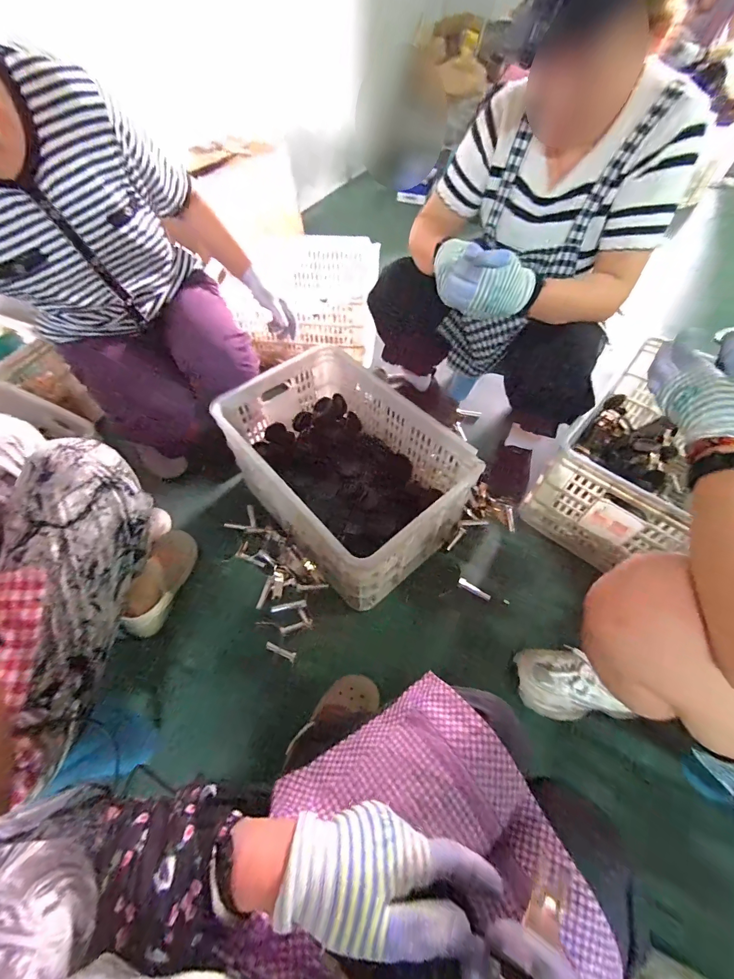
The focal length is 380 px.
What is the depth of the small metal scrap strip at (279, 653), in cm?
79.7
